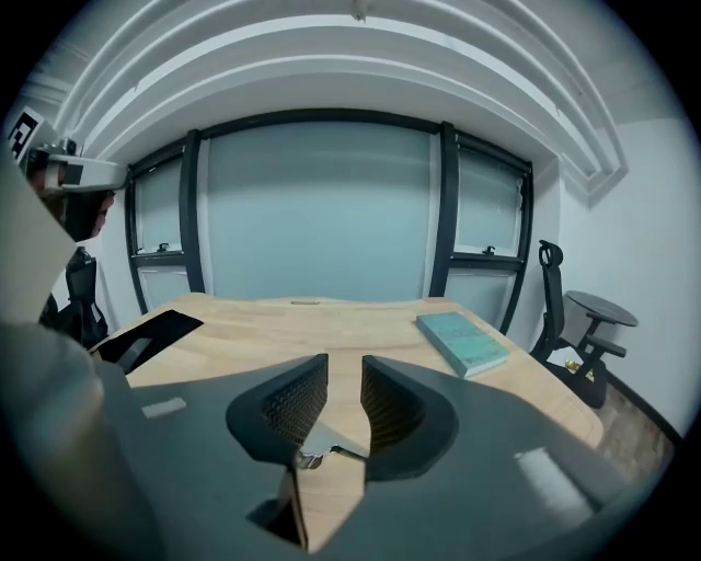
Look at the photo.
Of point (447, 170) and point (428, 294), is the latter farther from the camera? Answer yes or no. yes
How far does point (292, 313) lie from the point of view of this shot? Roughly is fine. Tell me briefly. Along the camera's viewing axis, point (292, 313) is 57cm out.
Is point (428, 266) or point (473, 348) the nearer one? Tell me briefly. The nearer to the camera, of point (428, 266) and point (473, 348), is point (473, 348).
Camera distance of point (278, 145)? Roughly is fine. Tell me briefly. In this image, the depth of point (278, 145) is roughly 78cm.
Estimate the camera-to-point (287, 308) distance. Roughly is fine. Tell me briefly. The range from the camera to point (287, 308) is 61cm.
